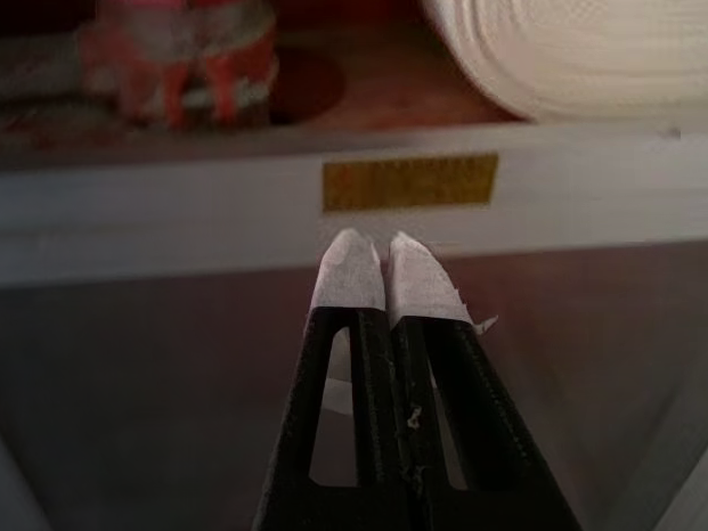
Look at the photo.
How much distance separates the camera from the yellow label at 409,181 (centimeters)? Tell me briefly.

The depth is 39.1 centimetres.

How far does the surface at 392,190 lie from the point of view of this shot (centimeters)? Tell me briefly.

Looks like 39.4 centimetres.

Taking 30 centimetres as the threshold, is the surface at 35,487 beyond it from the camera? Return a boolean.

True

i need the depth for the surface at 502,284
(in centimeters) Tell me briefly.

Around 46.0 centimetres.

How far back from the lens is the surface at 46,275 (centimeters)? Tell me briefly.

Depth: 41.1 centimetres.

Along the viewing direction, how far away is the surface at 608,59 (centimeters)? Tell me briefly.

Roughly 39.4 centimetres from the viewpoint.

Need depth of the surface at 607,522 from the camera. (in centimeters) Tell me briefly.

71.5 centimetres.

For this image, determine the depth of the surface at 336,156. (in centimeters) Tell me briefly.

About 37.8 centimetres.

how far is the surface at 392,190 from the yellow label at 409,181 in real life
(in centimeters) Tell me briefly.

I'd say 1.0 centimetres.

